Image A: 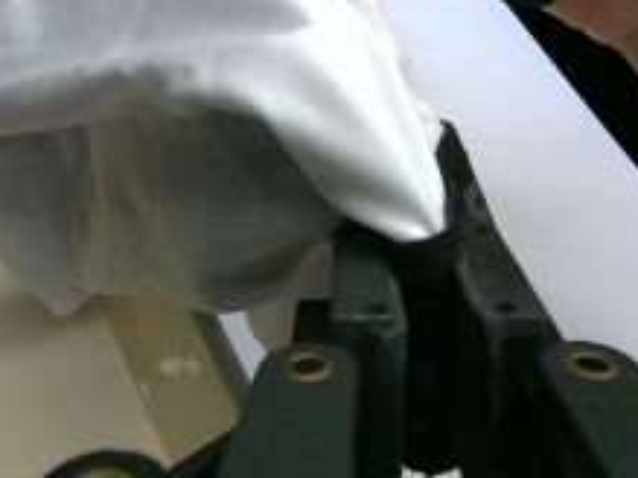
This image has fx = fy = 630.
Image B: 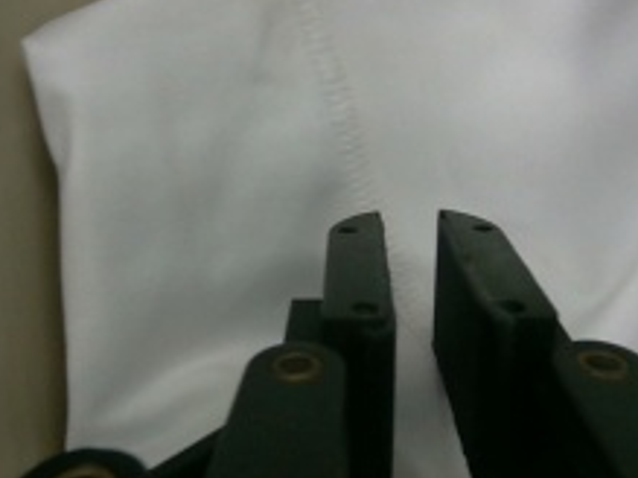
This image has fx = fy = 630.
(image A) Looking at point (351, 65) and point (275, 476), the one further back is point (351, 65).
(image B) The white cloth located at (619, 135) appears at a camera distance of 144 mm.
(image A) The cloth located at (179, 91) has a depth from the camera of 95 mm.
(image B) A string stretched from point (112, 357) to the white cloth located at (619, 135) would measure 119 mm.
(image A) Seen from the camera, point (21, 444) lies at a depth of 284 mm.
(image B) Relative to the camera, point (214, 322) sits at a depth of 121 mm.
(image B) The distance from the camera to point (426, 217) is 134 mm.
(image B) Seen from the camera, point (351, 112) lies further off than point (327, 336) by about 56 mm.
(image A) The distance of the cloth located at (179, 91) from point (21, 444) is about 244 mm.
